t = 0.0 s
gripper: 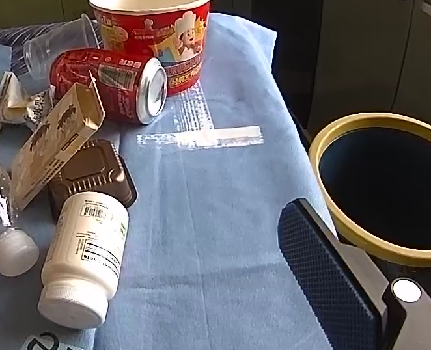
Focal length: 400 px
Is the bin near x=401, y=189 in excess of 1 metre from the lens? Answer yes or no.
no
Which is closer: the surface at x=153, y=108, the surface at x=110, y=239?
the surface at x=110, y=239
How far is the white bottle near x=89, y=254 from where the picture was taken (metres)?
0.212 metres
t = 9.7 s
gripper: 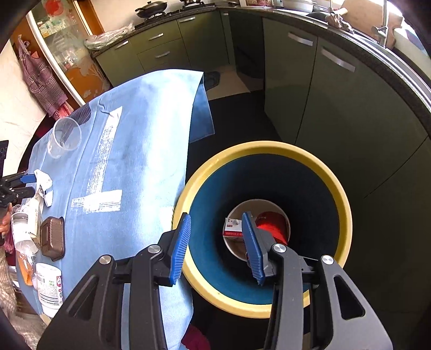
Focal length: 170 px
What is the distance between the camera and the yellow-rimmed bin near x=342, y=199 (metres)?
0.171 metres
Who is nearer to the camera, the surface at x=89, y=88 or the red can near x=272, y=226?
the red can near x=272, y=226
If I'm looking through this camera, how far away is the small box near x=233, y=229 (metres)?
0.299 metres
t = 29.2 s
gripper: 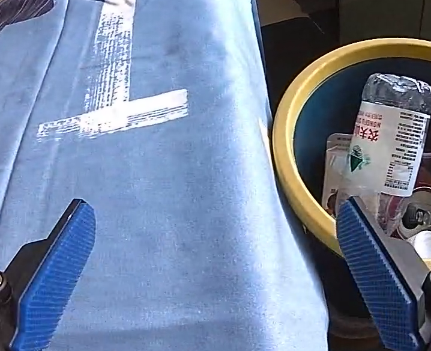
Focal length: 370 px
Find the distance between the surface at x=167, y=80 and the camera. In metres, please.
0.266 metres
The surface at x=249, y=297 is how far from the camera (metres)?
0.165 metres
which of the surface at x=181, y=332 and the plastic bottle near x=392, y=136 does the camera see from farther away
the plastic bottle near x=392, y=136
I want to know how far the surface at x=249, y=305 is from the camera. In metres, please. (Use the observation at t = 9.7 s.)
0.142 metres
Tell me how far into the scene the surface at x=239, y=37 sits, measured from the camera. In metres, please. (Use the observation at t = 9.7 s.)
0.867 metres
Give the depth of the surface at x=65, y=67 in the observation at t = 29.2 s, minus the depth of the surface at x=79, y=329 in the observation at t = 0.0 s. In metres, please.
0.090 metres
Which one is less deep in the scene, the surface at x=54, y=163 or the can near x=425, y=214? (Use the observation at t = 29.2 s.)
the surface at x=54, y=163
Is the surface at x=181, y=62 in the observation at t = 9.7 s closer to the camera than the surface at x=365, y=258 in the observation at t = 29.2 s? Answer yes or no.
no
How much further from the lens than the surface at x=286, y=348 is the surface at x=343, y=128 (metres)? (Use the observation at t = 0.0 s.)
0.249 metres
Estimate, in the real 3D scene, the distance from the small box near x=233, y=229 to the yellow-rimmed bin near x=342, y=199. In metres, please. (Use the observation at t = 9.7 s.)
0.198 metres
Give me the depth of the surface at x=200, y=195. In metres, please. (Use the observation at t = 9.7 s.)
0.232 metres
